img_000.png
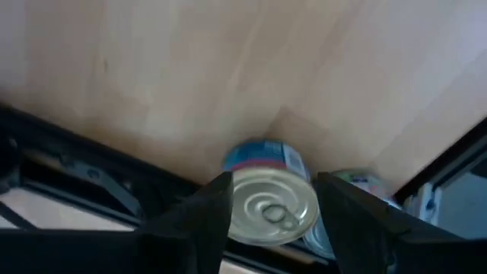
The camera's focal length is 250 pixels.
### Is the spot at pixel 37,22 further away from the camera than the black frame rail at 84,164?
no

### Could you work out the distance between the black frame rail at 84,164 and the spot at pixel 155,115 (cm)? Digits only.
8.2

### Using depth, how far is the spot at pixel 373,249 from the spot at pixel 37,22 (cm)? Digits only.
23.7

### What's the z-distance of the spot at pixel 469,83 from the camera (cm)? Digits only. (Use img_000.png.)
16.7

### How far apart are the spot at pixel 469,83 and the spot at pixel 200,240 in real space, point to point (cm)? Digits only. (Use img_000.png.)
20.6

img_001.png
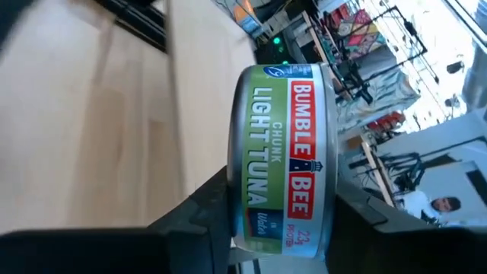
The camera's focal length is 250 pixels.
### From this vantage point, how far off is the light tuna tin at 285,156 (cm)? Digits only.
7.7

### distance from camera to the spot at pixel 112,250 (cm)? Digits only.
3.7

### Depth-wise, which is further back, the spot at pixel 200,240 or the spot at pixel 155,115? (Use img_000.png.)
spot at pixel 155,115

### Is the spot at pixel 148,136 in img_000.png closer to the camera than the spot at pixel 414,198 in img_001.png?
yes

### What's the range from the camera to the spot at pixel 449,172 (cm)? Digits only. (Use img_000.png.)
20.1

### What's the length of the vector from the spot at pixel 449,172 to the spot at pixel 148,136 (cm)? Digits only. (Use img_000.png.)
25.6

